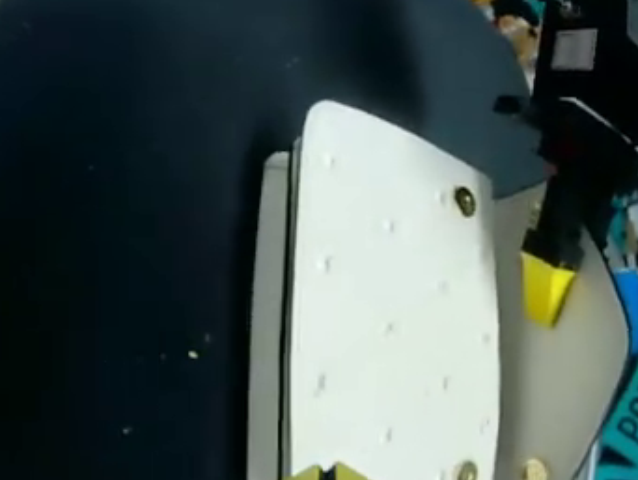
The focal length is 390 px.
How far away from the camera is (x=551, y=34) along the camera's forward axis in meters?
0.164

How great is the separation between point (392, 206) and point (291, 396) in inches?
3.74

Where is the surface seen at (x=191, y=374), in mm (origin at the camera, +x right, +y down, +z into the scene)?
(-57, 57, 160)

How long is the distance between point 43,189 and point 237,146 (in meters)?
0.102

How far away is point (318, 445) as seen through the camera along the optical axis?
131 mm

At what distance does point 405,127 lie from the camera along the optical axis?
31.4cm

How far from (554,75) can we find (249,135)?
0.164m

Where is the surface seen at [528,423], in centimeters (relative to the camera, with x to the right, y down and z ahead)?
(11.7, 9.6, 17.9)

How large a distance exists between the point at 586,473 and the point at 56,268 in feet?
3.347

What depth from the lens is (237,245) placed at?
19.2 cm

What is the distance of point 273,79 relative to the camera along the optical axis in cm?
23.3

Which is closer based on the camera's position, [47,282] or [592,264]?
[47,282]

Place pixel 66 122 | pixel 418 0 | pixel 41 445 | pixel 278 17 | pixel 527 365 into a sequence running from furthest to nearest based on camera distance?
pixel 418 0 → pixel 278 17 → pixel 527 365 → pixel 66 122 → pixel 41 445

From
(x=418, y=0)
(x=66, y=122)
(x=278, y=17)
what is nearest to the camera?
(x=66, y=122)

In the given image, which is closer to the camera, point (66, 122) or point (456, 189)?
point (66, 122)

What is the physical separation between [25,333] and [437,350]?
0.588 feet

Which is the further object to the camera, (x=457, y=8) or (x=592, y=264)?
(x=457, y=8)

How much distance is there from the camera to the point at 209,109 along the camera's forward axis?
199 millimetres

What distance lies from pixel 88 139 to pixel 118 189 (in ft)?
0.096

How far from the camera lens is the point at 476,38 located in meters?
0.516

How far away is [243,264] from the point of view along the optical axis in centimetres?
19.1

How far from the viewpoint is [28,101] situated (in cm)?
13.7

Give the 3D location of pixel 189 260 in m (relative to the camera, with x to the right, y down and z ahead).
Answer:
(-0.059, 0.008, 0.174)
